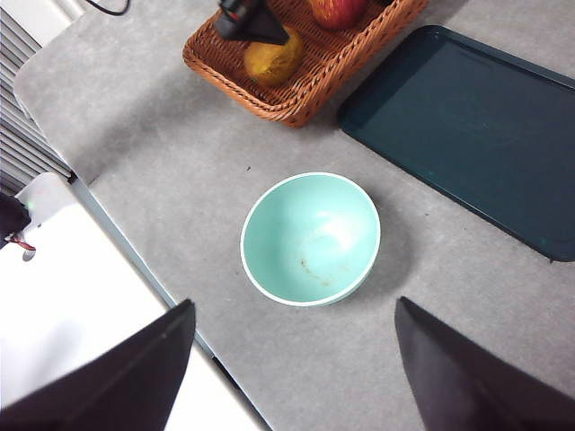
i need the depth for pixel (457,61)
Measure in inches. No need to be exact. ~17in.
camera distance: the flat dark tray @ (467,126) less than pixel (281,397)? No.
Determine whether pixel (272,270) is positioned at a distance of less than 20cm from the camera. No.
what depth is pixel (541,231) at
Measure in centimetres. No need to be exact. ~33cm.
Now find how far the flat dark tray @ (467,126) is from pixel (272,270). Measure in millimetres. ~234mm.
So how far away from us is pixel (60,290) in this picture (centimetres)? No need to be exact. ~46cm.
